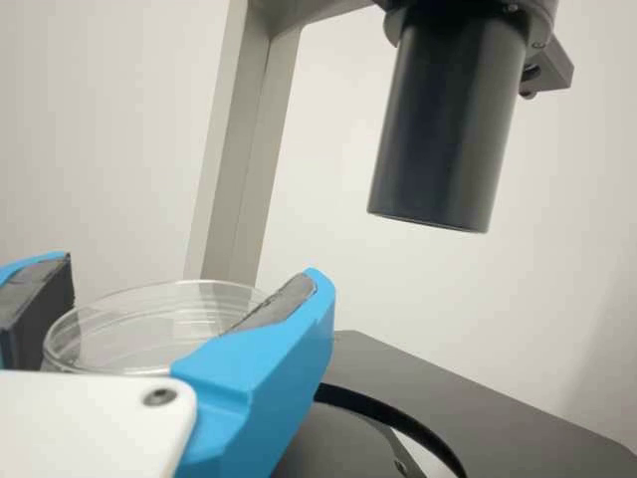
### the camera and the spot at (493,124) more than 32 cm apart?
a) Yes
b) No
b

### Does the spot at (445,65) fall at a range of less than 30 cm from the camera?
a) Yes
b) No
a

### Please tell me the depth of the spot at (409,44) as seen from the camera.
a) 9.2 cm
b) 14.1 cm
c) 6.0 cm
b

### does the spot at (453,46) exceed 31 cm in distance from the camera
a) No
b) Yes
a

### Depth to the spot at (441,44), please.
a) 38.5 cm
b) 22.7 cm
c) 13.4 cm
c

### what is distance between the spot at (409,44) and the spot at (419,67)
1.0 cm.

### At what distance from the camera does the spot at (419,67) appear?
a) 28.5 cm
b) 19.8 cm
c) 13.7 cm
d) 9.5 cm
c

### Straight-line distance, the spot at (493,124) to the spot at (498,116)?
0.3 cm.

